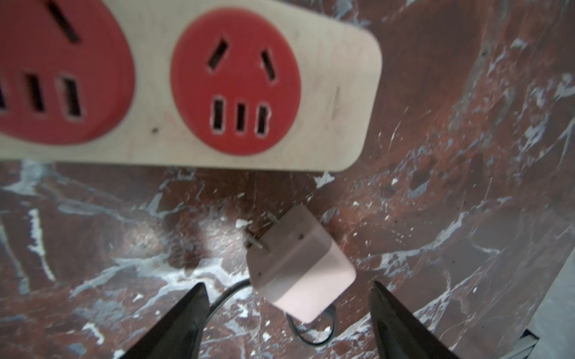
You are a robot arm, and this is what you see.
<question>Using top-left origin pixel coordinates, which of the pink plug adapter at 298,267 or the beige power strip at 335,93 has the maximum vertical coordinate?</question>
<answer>the pink plug adapter</answer>
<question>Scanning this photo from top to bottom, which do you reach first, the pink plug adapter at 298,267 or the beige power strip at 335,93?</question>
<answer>the beige power strip</answer>
